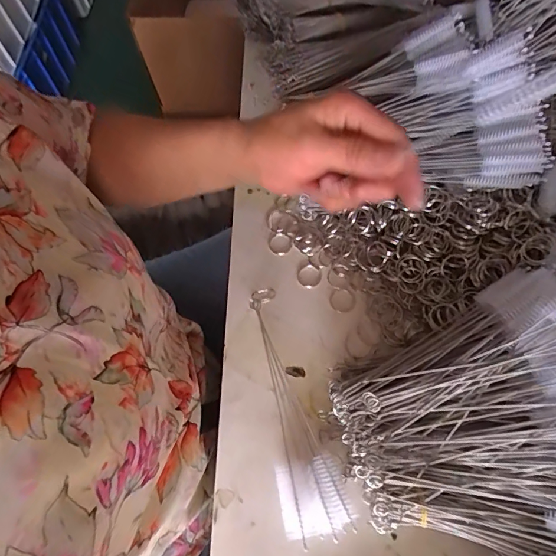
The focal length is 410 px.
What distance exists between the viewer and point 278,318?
39.4cm

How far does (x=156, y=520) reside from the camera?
27.3cm

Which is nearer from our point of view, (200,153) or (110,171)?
(200,153)

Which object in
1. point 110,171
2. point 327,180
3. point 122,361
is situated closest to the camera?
point 122,361

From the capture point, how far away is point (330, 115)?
0.811 ft

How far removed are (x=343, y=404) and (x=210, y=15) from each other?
105.5 cm

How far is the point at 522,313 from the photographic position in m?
0.305

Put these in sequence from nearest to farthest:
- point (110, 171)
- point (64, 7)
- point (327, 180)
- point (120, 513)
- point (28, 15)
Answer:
point (120, 513) < point (327, 180) < point (110, 171) < point (28, 15) < point (64, 7)

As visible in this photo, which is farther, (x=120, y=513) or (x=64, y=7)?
(x=64, y=7)

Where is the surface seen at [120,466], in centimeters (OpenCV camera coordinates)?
(-8.2, 9.8, 21.1)

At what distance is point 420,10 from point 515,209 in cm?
29.7

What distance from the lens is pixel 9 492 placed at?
164 mm

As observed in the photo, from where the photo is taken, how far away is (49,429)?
186 mm

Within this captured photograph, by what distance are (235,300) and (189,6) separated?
3.223 ft

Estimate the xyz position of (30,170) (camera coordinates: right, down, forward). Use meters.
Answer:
(-0.154, -0.067, 0.253)

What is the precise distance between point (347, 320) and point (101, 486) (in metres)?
0.250

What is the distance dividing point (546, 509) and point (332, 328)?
0.668 feet

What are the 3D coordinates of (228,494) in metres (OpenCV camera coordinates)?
(-0.040, 0.176, 0.330)

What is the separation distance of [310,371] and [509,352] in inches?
6.32

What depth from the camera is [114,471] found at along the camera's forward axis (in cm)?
20.8

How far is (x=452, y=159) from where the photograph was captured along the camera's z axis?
39.9cm

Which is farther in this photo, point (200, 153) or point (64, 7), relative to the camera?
point (64, 7)

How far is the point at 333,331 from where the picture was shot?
0.385m
